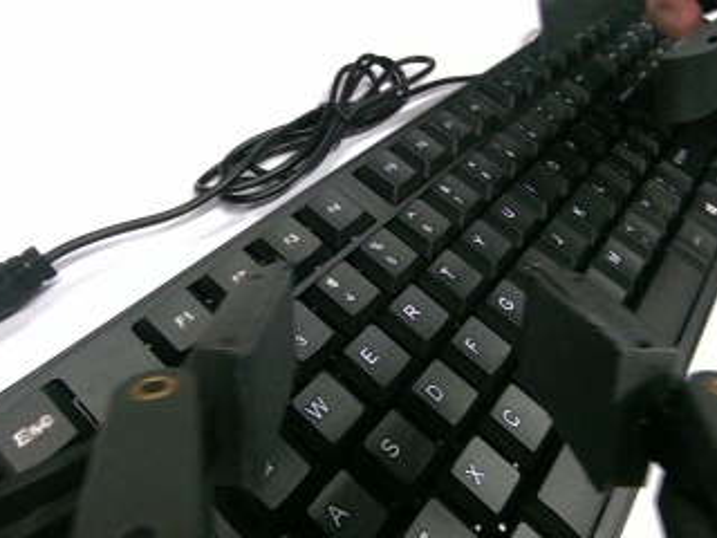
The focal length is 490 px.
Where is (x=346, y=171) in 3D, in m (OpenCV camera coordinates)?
(-0.004, -0.034, 0.170)

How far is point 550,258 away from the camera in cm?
16.1

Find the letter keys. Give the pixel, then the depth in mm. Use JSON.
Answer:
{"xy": [420, 319], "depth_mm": 137}

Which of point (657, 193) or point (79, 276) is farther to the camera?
point (657, 193)

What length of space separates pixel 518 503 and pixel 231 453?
80 millimetres

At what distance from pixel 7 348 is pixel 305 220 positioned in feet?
0.293

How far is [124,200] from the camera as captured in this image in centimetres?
17.0

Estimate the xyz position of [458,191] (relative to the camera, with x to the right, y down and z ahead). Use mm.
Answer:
(35, -27, 169)

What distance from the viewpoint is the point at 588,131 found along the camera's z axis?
0.683ft

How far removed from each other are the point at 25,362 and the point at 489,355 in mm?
126

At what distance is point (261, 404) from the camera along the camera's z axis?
0.250ft

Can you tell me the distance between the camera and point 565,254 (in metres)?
0.163

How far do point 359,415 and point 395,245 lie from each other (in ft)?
0.178

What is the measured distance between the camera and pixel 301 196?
0.521 feet

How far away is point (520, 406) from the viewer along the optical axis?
0.419 feet

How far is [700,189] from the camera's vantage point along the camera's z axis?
202 mm

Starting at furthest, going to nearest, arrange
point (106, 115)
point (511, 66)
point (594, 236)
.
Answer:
point (511, 66)
point (106, 115)
point (594, 236)

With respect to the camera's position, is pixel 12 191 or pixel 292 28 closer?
pixel 12 191
